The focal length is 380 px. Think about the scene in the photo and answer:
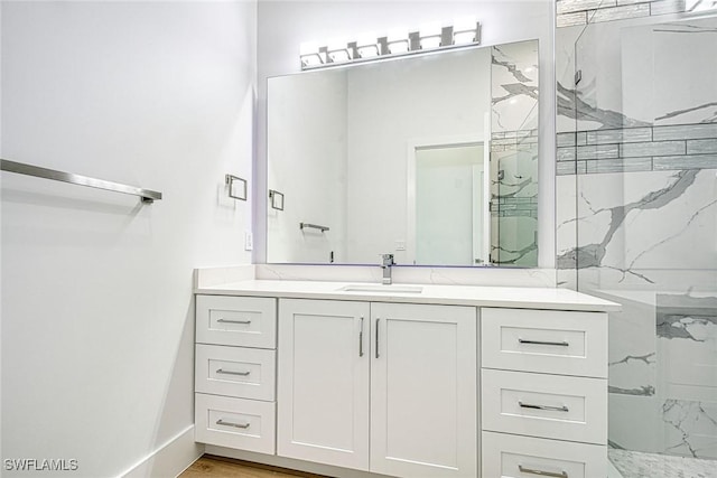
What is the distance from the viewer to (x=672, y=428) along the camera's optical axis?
4.32 feet

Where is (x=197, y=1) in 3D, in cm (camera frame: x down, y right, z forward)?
(-108, -73, 171)

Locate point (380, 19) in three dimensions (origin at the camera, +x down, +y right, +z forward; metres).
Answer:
(-1.22, 0.12, 2.09)

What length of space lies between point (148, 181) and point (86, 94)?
0.35 m

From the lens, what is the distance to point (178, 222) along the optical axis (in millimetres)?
1589

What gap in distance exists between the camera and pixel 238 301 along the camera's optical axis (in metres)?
1.65

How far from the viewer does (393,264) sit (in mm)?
2000

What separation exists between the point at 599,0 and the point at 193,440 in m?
2.75

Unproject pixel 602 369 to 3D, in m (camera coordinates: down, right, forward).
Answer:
(0.44, 0.81, 1.25)

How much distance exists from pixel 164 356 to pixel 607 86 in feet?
7.14

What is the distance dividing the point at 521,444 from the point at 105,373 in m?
1.44

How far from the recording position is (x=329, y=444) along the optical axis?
1519 millimetres

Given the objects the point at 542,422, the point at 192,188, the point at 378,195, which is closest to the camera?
the point at 542,422

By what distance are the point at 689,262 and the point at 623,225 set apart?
31 centimetres

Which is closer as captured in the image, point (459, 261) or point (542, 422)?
point (542, 422)

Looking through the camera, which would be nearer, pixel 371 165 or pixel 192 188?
pixel 192 188

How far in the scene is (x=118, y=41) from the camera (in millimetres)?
1277

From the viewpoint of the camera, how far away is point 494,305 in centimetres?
136

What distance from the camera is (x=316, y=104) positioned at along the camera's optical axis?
2.17m

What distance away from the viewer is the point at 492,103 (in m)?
1.88

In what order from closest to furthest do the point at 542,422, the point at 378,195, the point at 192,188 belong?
1. the point at 542,422
2. the point at 192,188
3. the point at 378,195

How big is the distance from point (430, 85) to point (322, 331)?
1.38 meters

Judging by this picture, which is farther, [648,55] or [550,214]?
[550,214]
